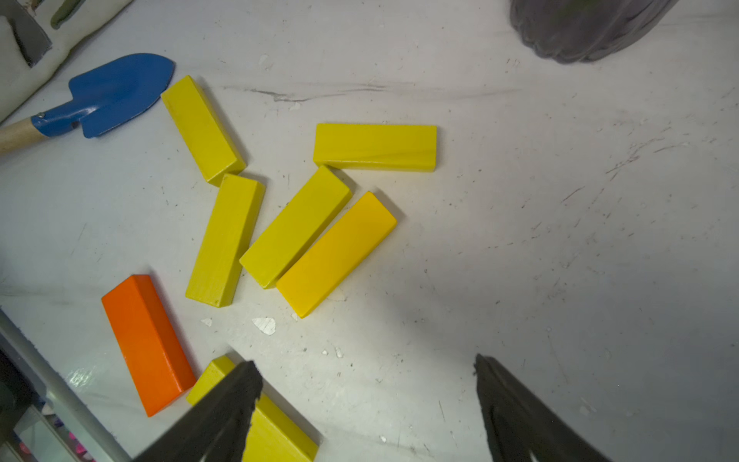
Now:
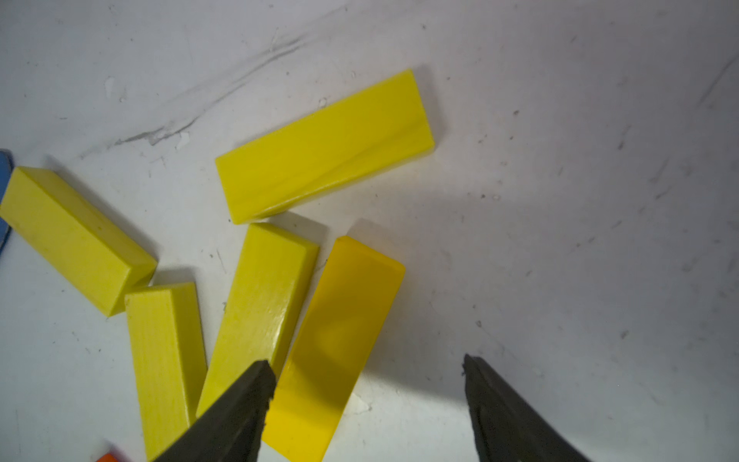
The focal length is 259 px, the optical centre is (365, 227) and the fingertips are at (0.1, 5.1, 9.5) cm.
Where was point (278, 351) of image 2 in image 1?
[303, 246]
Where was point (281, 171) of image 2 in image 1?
[351, 145]
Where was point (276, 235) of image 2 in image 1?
[335, 177]
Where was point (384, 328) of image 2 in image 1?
[370, 254]
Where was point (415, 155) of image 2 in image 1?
[423, 169]
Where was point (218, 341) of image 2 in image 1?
[268, 229]
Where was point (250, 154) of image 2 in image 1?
[338, 129]
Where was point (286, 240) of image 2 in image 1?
[340, 181]
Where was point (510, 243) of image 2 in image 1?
[456, 233]
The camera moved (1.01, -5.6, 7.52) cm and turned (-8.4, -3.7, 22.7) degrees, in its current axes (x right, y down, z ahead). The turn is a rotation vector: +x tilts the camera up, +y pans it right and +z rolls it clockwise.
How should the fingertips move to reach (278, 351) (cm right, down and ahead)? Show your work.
In image 1: (303, 246)
Lens distortion: small
Corrected for the turn = (303, 246) rotated by (8.4, 3.7, -22.7) degrees = (325, 228)
Disparity in y = 228 - 351 = -123 px
Pixels from centre = 228 - 227 = 1 px
Depth = (focal length * move down - pixels from centre * move ahead) / disparity = (259 * (-5.6) - 1 * 7.52) / (-123) = (-1450.4 - 7.52) / (-123) = -1457.92 / (-123) = 11.9 cm
Right of the camera ≈ -4.0 cm
Down from the camera ≈ 5.3 cm
From the fingertips = (right, down, depth) - fingertips = (-4.0, 5.3, 11.9) - (0.1, 5.1, 9.5) = (-4.1, 0.2, 2.4) cm
Between the fingers? no
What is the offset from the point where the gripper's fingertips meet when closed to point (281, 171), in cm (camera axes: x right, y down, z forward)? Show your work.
In image 1: (351, 145)
Lens distortion: small, but non-square pixels can throw off triangulation
Depth ≈ 11.0 cm
Right of the camera ≈ -3.6 cm
Down from the camera ≈ -2.2 cm
From the fingertips = (right, down, depth) - fingertips = (-3.6, -2.2, 11.0) - (0.1, 5.1, 9.5) = (-3.7, -7.3, 1.5) cm
Between the fingers? no
